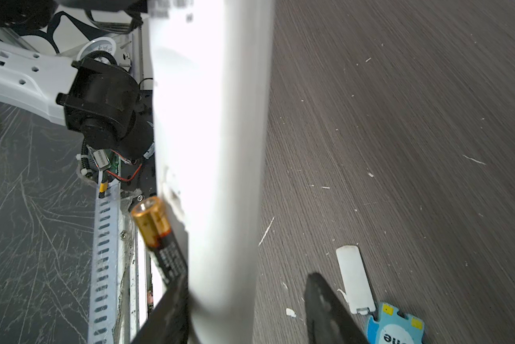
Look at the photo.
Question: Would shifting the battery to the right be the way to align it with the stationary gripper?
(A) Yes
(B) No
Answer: A

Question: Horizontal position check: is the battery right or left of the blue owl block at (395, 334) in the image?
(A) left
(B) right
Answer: A

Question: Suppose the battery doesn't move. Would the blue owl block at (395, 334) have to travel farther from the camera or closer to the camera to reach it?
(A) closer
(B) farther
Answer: A

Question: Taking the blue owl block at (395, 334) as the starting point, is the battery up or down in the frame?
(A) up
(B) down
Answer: A

